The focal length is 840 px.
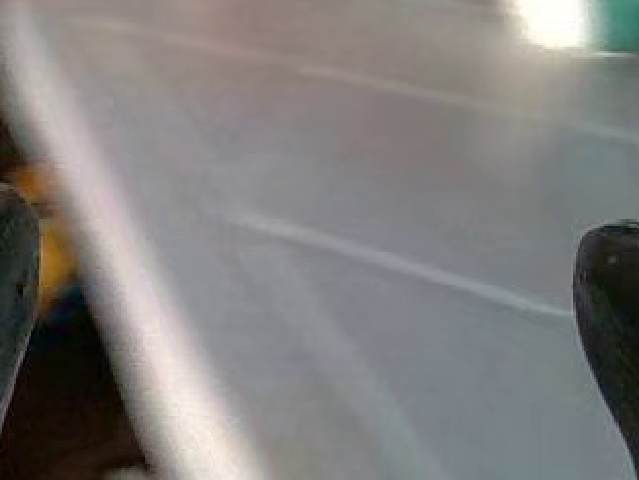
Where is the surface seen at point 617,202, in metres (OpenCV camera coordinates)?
(0.088, -0.012, 0.252)

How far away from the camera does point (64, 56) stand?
323 mm

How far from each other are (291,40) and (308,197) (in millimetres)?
123

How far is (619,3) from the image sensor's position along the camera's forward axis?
317 mm

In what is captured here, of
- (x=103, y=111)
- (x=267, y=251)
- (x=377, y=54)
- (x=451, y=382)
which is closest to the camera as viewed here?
(x=451, y=382)

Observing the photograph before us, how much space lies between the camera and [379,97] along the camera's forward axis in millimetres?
299

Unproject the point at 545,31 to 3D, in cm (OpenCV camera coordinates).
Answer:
(9.5, -8.8, 35.1)

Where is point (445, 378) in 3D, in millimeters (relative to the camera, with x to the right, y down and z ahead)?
(27, 30, 184)

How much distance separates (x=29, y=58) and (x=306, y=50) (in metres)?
0.119

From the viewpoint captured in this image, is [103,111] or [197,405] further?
[103,111]

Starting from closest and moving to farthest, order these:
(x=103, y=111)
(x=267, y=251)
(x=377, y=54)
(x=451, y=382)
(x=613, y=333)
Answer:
(x=613, y=333) → (x=451, y=382) → (x=267, y=251) → (x=103, y=111) → (x=377, y=54)

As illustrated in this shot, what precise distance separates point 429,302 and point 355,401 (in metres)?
0.038

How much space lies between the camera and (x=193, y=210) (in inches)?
9.15

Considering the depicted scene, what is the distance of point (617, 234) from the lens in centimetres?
10.0

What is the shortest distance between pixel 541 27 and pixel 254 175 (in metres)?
0.169

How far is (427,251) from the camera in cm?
22.3

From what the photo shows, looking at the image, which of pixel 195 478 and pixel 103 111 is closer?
pixel 195 478

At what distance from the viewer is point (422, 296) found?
8.16 inches

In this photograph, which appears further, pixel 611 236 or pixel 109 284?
pixel 109 284

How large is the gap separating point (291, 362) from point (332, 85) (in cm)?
14.7

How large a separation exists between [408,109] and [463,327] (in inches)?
4.50

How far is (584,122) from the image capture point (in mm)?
292

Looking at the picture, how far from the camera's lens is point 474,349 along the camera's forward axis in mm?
192
